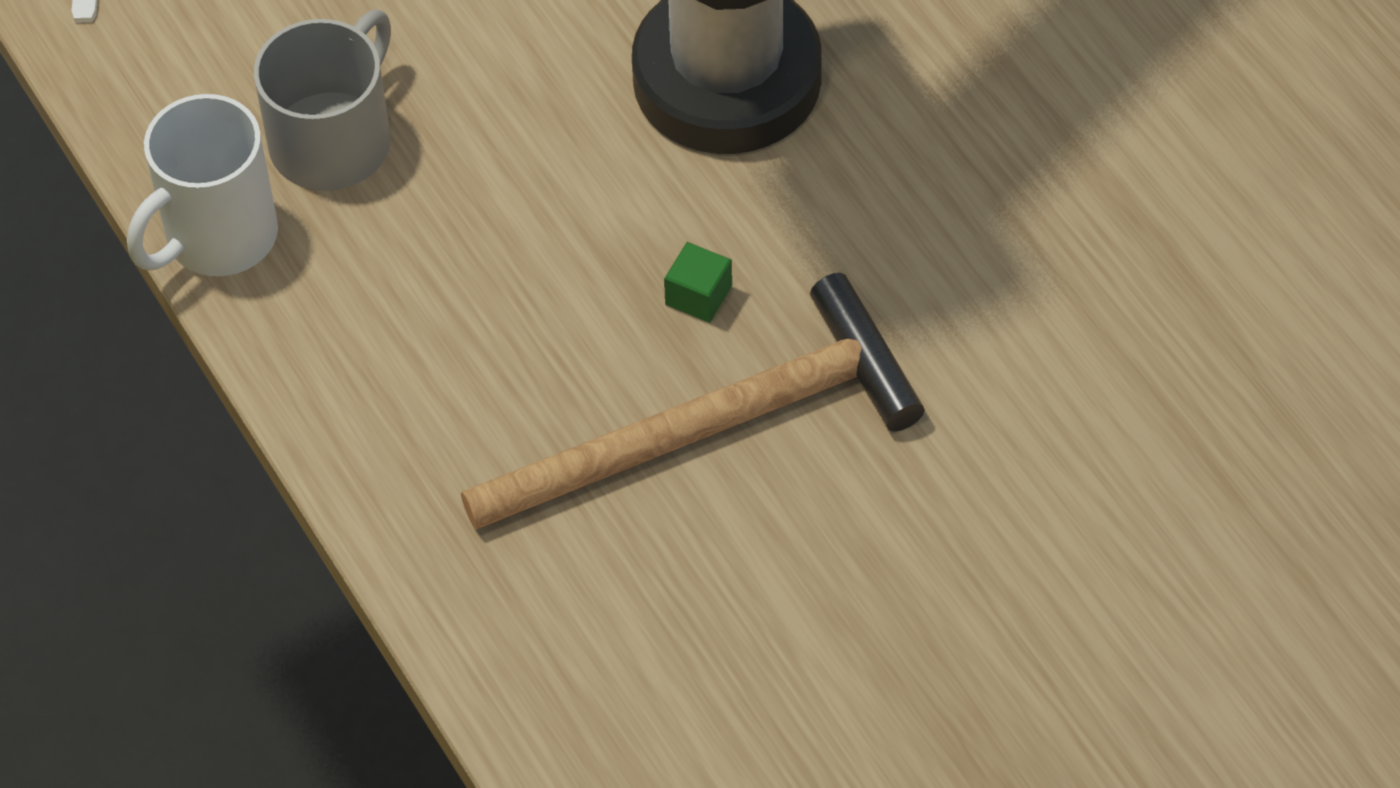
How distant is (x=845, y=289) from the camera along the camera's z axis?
229.0 cm

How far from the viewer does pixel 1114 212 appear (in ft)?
7.710

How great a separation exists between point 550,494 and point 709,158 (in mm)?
285

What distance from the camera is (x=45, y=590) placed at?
319.6 cm

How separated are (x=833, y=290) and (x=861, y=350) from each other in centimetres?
4.8

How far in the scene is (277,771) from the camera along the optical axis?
3095mm

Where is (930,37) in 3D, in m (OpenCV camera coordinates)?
(0.155, -0.240, 2.431)

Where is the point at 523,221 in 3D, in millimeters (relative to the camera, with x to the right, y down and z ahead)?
(-115, -112, 2354)

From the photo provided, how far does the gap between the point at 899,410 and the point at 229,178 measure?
1.451 feet

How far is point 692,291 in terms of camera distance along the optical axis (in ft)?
7.500

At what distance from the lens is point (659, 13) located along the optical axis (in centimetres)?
240.1

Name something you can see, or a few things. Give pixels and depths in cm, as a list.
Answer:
- hammer (719, 410): 224.4 cm

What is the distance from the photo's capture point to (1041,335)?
2.299 m

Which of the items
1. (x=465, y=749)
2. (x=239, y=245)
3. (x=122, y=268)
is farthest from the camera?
(x=122, y=268)

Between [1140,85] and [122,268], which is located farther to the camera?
[122,268]

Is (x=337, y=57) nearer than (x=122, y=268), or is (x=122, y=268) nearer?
(x=337, y=57)

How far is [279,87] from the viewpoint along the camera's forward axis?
2.378 metres

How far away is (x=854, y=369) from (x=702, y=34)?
0.241 meters
